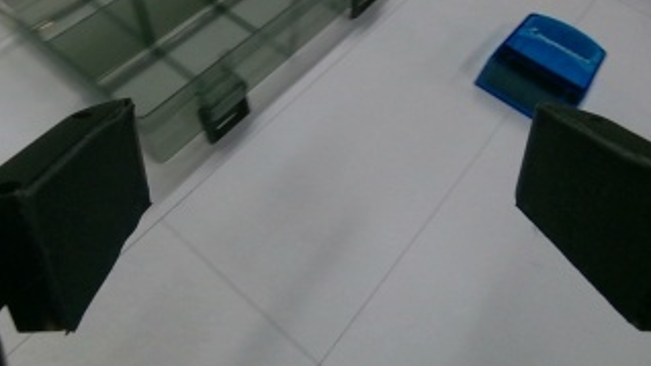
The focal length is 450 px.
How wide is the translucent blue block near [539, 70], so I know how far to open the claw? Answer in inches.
1.9in

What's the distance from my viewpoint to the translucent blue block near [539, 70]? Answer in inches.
9.2in

